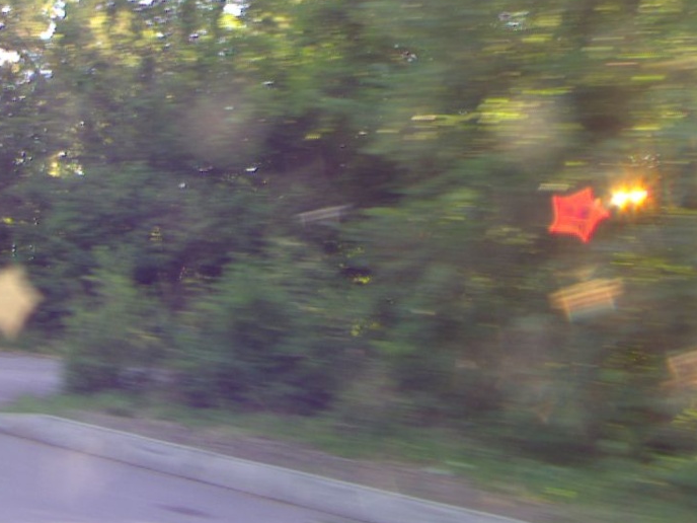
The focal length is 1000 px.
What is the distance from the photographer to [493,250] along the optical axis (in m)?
13.1

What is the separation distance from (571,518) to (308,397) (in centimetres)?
396

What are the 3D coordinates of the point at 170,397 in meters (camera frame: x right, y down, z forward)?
(-2.16, 1.60, 12.04)

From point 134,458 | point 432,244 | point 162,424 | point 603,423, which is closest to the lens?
point 134,458

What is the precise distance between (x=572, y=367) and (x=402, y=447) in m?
2.49

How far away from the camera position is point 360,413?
10901 millimetres

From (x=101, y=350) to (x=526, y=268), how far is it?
5.34m

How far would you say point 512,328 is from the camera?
12.6m

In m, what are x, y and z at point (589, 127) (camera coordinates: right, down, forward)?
(2.47, -1.36, 11.64)

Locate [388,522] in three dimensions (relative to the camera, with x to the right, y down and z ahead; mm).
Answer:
(334, 2231, 9098)

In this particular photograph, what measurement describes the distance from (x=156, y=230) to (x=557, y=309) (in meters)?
8.85

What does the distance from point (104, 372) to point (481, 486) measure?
4.91m

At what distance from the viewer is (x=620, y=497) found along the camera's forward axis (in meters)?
9.69

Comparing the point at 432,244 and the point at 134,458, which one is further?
the point at 432,244

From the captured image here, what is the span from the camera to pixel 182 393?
12187 mm

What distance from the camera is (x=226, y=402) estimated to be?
1194cm

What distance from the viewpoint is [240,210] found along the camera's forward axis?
19825 millimetres

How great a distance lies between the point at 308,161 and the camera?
2407 cm

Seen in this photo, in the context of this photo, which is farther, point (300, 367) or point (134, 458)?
point (300, 367)

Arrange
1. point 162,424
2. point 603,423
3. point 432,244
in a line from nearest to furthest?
point 162,424
point 603,423
point 432,244

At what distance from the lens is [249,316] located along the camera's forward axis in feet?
39.4

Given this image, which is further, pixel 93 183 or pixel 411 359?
pixel 93 183

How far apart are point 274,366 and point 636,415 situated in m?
3.96
